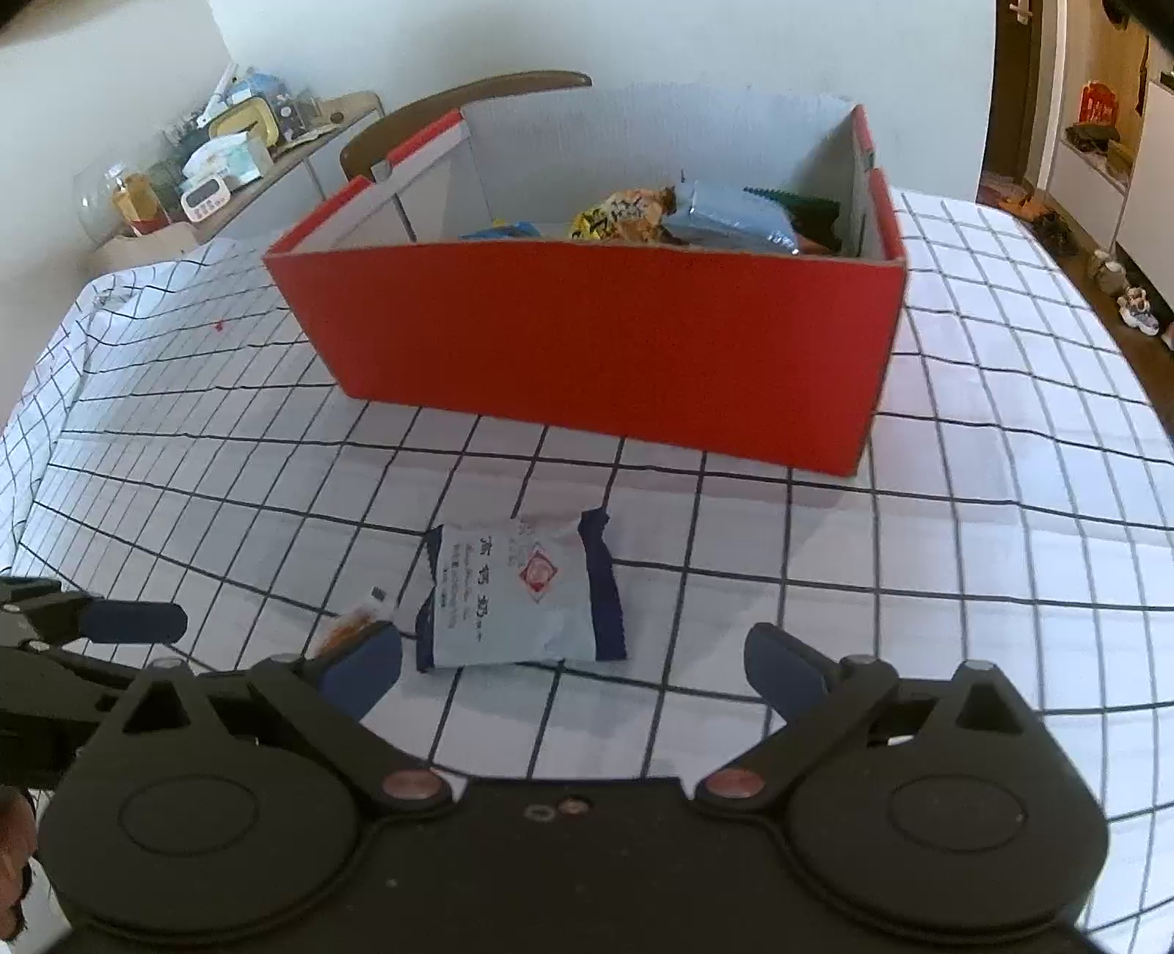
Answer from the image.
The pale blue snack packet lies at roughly 7.8 inches from the camera.
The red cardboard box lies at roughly 7.7 inches from the camera.
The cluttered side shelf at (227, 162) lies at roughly 25.2 inches from the camera.
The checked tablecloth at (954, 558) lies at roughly 7.3 inches from the camera.
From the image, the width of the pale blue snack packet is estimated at 2.9 inches.
